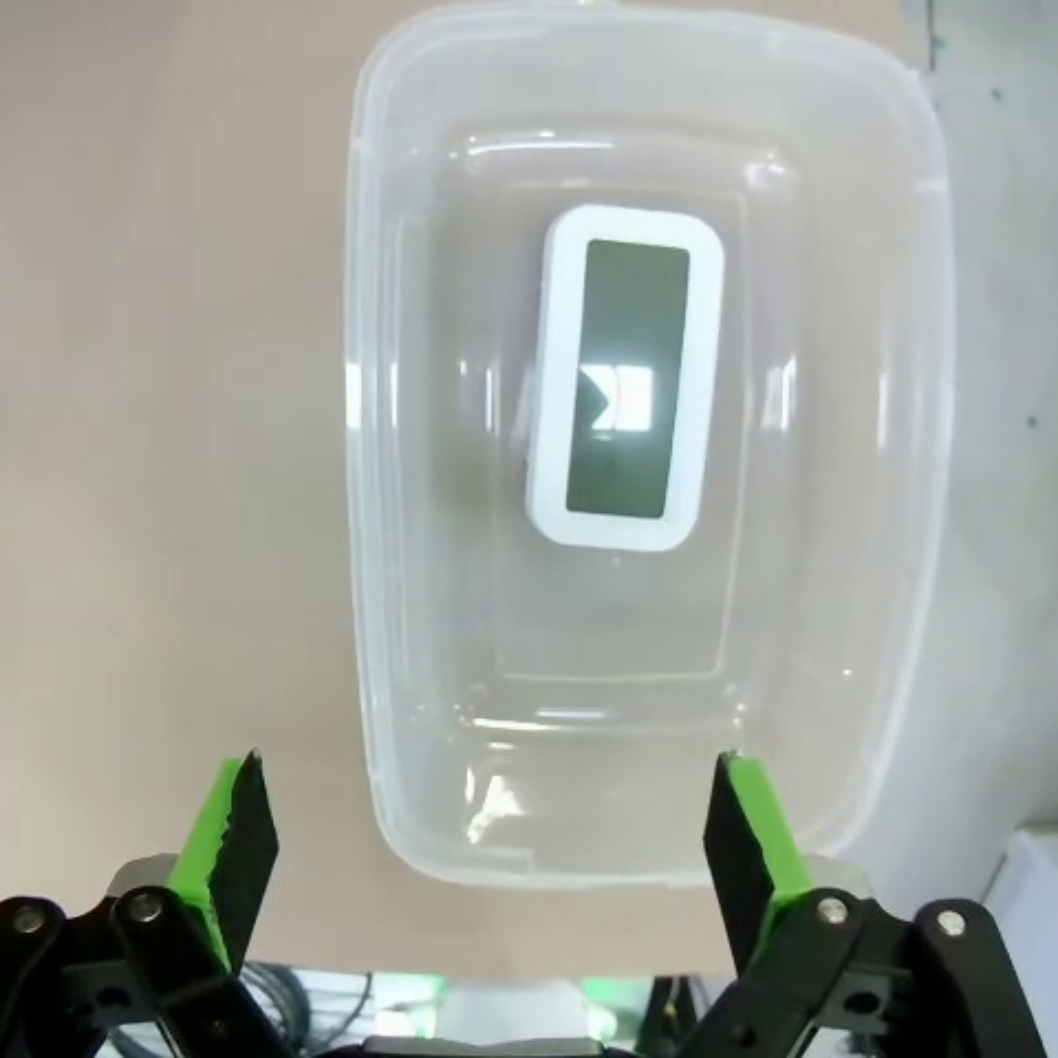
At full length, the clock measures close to 13.5 cm.
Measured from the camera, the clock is 30.0 cm away.
